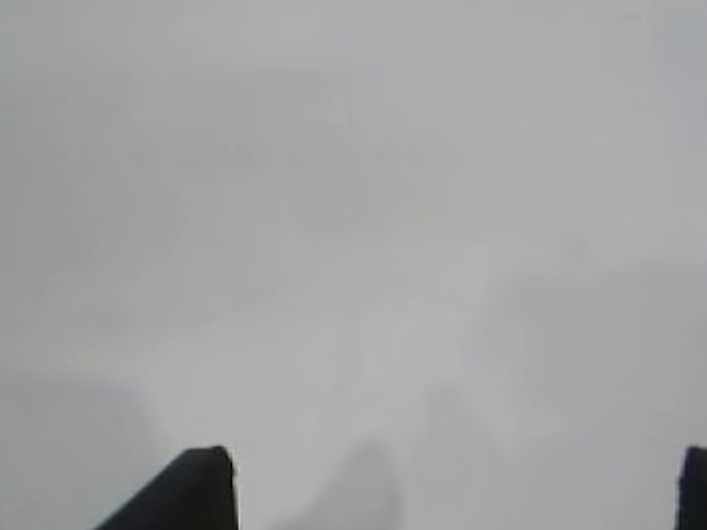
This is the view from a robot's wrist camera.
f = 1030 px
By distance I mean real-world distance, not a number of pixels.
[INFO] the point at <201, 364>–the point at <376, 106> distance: 8.8 cm.
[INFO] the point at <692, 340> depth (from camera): 28.7 cm.
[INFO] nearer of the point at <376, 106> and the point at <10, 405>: The point at <10, 405>.
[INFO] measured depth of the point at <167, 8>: 28.7 cm.
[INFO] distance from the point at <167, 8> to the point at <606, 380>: 15.7 cm.
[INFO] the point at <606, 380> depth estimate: 27.9 cm.
